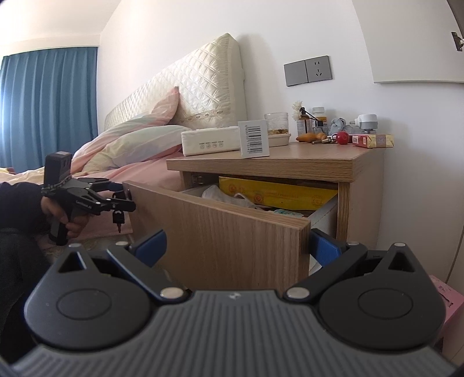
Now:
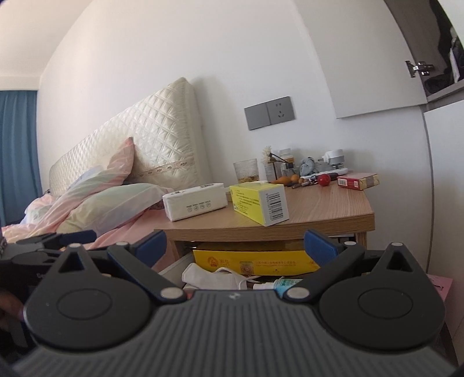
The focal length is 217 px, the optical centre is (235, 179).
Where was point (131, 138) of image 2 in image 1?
[177, 87]
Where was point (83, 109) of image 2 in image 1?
[139, 62]
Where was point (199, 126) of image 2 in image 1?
[241, 79]
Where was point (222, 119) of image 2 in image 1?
[263, 74]
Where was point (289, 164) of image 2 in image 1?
[319, 122]
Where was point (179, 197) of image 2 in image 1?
[193, 134]
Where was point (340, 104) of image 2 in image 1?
[378, 68]
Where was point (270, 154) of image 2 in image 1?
[302, 110]
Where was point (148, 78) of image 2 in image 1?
[199, 34]
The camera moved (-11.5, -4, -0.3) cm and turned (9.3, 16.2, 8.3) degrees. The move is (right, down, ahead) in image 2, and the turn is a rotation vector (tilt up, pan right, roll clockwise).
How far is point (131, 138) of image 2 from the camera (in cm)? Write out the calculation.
In image 1: (177, 87)
Lens distortion: too large to triangulate
Estimated depth ≈ 83.0 cm
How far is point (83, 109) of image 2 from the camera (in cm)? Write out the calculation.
In image 1: (139, 62)
Lens distortion: too large to triangulate
Estimated depth ≈ 122.6 cm
